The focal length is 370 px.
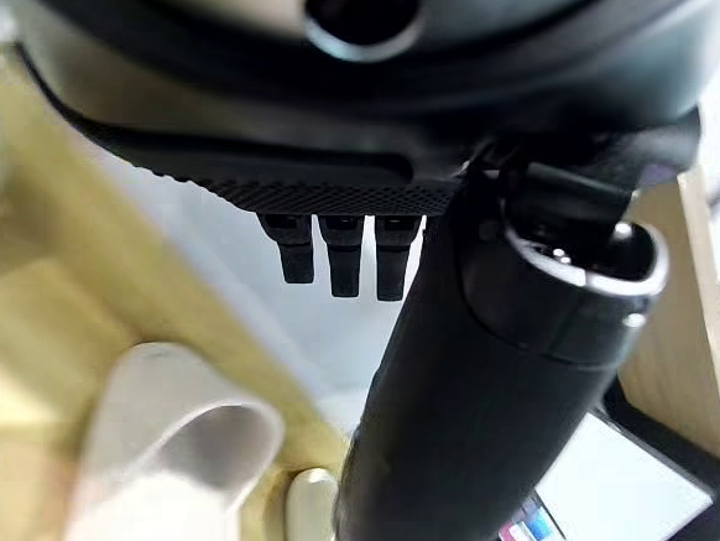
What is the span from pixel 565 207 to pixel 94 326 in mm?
339

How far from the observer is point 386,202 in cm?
8.0

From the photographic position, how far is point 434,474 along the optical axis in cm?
7.1

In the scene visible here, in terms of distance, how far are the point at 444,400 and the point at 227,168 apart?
53 mm

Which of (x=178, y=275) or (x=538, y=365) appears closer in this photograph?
(x=538, y=365)

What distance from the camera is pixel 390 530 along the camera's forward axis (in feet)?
0.271

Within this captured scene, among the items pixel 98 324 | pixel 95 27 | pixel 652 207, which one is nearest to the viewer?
pixel 95 27

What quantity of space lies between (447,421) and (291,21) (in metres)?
0.062

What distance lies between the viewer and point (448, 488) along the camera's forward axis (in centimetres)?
7.1

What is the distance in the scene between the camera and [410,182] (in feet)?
0.214

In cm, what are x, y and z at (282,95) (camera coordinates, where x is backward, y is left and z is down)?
(-4.9, 1.0, -2.2)

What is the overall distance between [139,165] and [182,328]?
1.055 feet

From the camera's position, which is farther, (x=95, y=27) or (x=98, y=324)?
(x=98, y=324)

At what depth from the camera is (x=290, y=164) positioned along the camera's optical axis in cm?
6.2

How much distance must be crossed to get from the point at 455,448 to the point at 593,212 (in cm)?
4.5

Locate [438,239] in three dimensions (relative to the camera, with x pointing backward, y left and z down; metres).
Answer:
(-0.061, -0.013, -0.005)

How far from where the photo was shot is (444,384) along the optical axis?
6.1cm

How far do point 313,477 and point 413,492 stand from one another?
0.403m

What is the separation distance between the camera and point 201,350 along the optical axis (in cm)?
36.2

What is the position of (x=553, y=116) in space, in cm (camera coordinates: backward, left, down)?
(-4.7, -2.4, -1.9)

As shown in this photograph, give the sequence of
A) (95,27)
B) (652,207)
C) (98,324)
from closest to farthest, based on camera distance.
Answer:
(95,27) → (652,207) → (98,324)

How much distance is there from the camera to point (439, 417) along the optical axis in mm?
64

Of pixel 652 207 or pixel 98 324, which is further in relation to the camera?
pixel 98 324
